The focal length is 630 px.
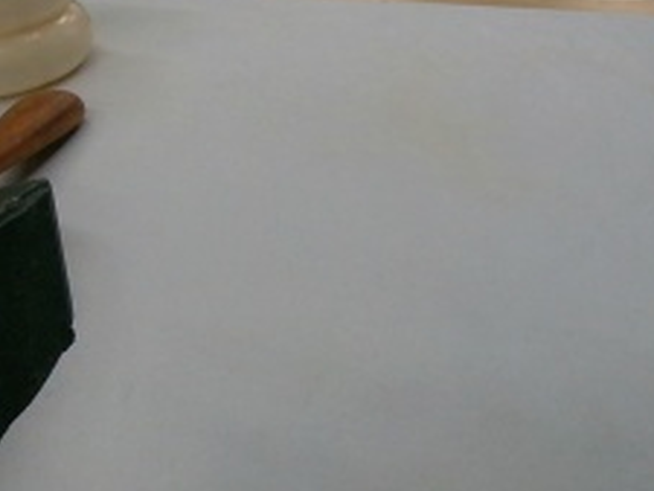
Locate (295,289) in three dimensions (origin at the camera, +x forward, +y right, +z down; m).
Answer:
(0.204, -0.010, 0.014)

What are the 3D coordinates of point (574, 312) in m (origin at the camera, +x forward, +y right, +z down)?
(0.187, 0.073, 0.020)

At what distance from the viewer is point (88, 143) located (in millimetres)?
291

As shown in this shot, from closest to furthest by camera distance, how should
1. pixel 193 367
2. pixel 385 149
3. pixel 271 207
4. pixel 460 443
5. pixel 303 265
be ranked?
pixel 460 443, pixel 193 367, pixel 303 265, pixel 271 207, pixel 385 149

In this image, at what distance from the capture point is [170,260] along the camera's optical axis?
0.726ft

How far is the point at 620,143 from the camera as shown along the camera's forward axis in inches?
10.11

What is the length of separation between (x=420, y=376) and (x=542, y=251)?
0.067 m

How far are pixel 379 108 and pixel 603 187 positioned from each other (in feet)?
0.363

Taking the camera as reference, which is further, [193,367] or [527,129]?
[527,129]

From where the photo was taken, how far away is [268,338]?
0.189 metres

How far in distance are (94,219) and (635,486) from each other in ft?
0.650

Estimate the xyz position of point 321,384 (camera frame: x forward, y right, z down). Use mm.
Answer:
(174, -2, 38)

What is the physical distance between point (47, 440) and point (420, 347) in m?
0.102

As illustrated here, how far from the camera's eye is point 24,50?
32.2 cm

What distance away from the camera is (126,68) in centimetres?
36.0

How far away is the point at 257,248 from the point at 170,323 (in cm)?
4.2

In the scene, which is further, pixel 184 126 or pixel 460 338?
pixel 184 126

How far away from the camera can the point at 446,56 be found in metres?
0.343

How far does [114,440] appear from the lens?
165 millimetres

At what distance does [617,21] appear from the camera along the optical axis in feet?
1.193

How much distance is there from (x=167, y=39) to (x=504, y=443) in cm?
33.3

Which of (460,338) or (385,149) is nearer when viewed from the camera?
(460,338)

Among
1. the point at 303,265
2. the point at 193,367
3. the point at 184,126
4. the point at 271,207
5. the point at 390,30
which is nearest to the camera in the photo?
the point at 193,367
